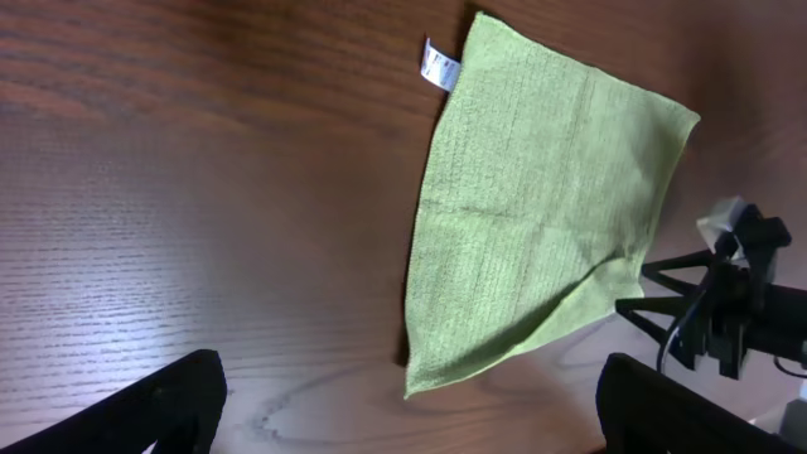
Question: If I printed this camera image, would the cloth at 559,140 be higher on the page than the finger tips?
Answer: Yes.

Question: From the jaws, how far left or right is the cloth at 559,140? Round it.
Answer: Around 14 centimetres right.

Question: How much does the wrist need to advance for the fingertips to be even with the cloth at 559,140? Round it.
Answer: It's 30 centimetres.

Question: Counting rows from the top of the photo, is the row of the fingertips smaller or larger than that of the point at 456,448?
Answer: The row number is smaller for the fingertips.

